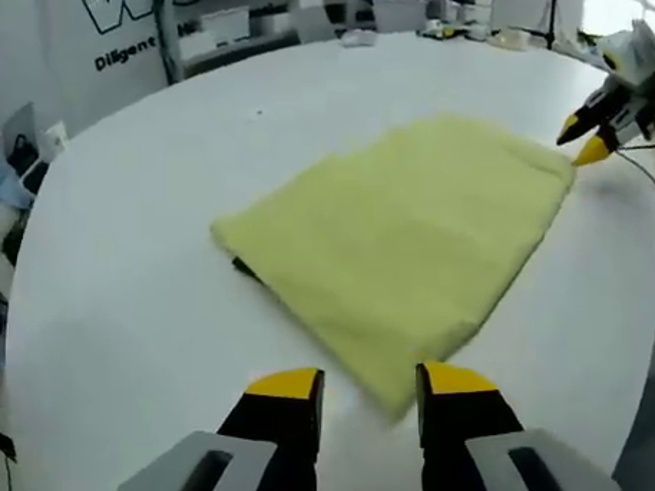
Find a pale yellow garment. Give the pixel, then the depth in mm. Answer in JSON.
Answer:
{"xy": [399, 229], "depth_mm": 248}

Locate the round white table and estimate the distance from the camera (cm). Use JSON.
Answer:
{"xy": [132, 272], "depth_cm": 24.3}

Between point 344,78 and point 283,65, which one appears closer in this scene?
point 344,78

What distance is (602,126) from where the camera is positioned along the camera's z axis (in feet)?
0.724

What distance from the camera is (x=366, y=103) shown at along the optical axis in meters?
0.457

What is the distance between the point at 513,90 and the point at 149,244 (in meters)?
0.716

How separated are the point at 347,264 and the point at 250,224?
9.9 centimetres

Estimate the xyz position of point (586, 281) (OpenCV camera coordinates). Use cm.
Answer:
(21.0, 3.4, 18.2)

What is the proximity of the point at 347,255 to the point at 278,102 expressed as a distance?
1.286 feet

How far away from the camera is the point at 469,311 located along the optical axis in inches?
7.32

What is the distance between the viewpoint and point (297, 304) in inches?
8.11

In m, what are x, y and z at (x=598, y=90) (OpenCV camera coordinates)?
(0.340, -0.197, 0.234)

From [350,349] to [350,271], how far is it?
6.3 centimetres

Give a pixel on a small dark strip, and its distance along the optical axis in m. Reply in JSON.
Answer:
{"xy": [242, 269], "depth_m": 0.233}

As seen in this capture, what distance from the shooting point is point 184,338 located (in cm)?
19.4

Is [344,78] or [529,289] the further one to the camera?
[344,78]

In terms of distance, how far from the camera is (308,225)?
25.9 centimetres

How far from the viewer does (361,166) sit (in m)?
0.315

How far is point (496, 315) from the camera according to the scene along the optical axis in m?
0.180

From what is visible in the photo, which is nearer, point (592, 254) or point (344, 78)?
point (592, 254)
